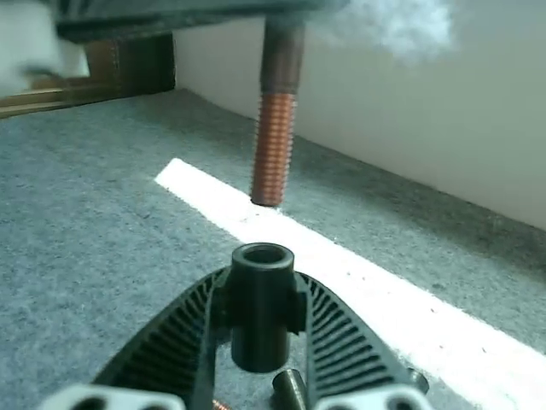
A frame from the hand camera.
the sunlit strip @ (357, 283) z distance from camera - 32.2 centimeters
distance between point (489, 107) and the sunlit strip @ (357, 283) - 24.9 centimeters
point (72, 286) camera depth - 29.2 centimeters
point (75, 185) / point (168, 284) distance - 19.5 centimeters
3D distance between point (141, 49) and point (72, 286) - 54.8 centimeters
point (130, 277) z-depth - 30.7 centimeters
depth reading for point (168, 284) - 30.3 centimeters
